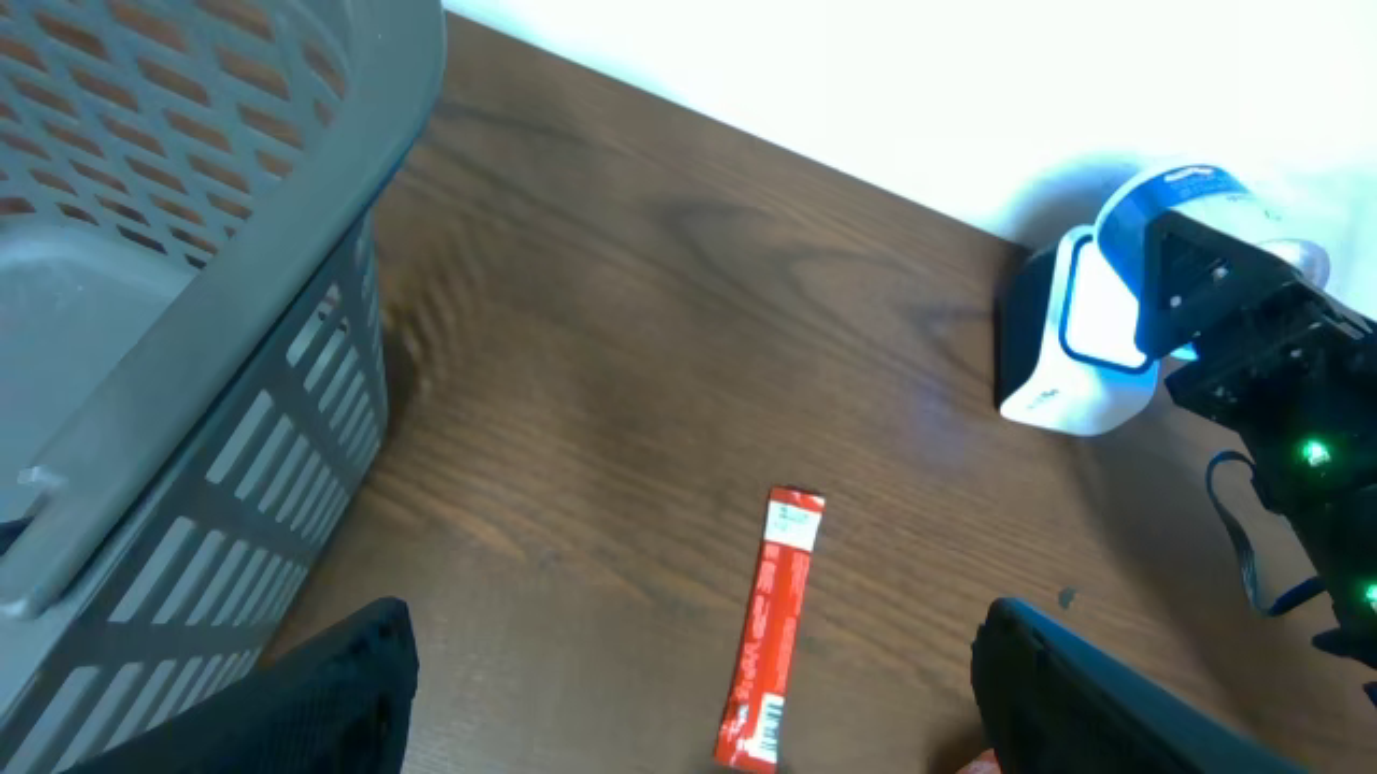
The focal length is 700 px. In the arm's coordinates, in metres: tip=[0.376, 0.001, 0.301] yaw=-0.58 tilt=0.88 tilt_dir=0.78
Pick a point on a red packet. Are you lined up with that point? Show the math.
Red packet: at (747, 738)
Where the gripper would land if lowered straight down: (542, 668)
Offset right in the picture ≈ 0.112 m
Offset up in the picture ≈ -0.033 m
Picture right, in the arm's axes = (cos(yaw), sin(yaw)) = (cos(-0.58), sin(-0.58)) = (0.836, -0.548)
Picture up, in the arm's axes = (-sin(yaw), cos(yaw)) = (0.548, 0.836)
Move = offset right × picture right + offset up × picture up = 0.112 × (0.836, -0.548) + (-0.033) × (0.548, 0.836) = (0.076, -0.089) m
Target = tip + move = (0.376, 0.001) + (0.076, -0.089) = (0.452, -0.088) m
Distance to move = √(0.076² + (-0.089)²) = 0.117 m
Lined up (within 0.02 m)? 0.117 ≥ 0.02, so no
